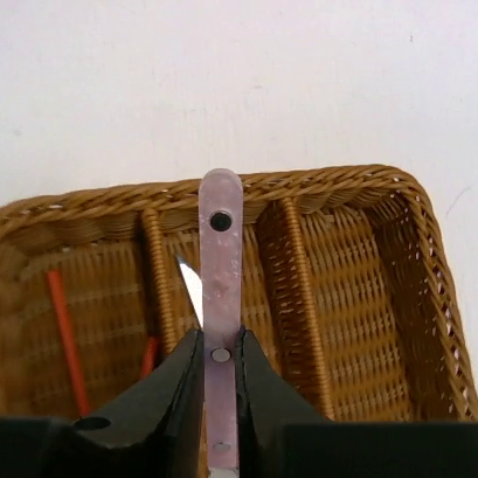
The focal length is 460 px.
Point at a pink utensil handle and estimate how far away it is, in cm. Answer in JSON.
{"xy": [221, 189], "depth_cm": 11.9}
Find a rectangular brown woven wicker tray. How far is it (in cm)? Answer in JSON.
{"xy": [351, 310], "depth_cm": 34.6}
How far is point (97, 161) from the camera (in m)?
0.331
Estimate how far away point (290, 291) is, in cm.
30.0
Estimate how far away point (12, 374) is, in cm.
26.0
